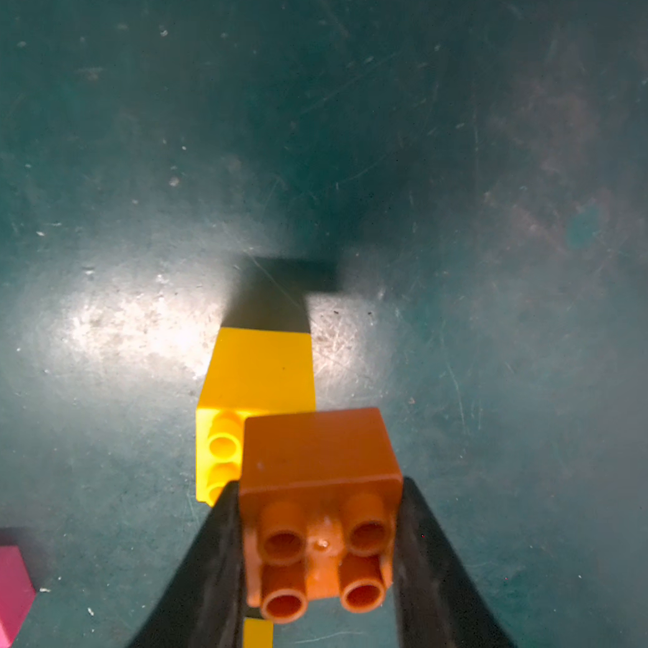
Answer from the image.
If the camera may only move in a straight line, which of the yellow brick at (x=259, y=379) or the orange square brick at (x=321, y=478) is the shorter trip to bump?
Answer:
The orange square brick.
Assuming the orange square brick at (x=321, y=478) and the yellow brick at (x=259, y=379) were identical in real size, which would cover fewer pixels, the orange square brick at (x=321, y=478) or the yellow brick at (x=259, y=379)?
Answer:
The yellow brick.
